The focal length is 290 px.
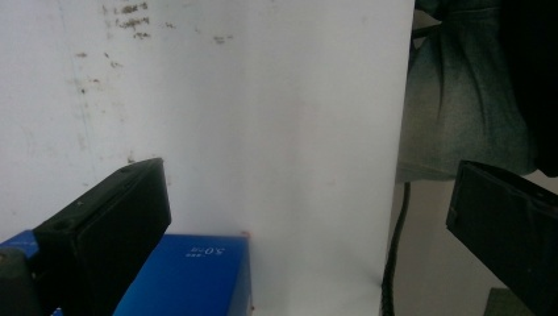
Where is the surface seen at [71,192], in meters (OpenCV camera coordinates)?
(-0.215, 0.036, 0.293)

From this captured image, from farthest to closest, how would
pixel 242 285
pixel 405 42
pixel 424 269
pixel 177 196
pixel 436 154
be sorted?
pixel 424 269, pixel 436 154, pixel 177 196, pixel 242 285, pixel 405 42

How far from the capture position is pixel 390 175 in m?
0.275

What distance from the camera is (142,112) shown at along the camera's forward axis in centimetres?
26.7

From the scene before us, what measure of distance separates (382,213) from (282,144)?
12.3 cm

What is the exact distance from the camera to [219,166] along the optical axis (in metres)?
0.279

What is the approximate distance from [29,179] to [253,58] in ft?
0.857

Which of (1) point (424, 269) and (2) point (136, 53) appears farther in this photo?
(1) point (424, 269)

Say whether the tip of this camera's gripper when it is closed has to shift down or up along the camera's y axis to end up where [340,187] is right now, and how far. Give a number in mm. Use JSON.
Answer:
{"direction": "down", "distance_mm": 21}

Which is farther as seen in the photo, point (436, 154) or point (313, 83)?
point (436, 154)

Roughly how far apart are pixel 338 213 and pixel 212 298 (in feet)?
0.462

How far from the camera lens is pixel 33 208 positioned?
11.81 inches

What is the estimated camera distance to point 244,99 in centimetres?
26.0

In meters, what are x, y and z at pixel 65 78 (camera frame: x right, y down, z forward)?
(-0.198, -0.074, 0.261)

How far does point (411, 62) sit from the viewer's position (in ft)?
1.300

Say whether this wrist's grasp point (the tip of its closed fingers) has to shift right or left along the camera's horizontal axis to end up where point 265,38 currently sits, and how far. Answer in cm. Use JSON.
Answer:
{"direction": "left", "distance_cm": 2.2}

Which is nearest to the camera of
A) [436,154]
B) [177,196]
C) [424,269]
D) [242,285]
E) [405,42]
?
[405,42]

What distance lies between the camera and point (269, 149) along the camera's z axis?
0.272m

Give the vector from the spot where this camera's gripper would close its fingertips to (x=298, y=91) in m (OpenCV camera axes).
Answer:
(0.007, -0.067, 0.143)

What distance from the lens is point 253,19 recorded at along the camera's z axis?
0.241 m

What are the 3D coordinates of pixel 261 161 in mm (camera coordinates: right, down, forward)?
(-17, 3, 276)

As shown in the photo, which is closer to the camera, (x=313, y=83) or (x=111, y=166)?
(x=313, y=83)

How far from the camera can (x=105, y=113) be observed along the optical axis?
0.269 metres

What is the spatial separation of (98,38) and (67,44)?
29 mm

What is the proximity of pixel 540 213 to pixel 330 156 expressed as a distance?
0.688ft

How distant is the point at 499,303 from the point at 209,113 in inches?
53.70

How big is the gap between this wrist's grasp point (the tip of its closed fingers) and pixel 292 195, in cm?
17.3
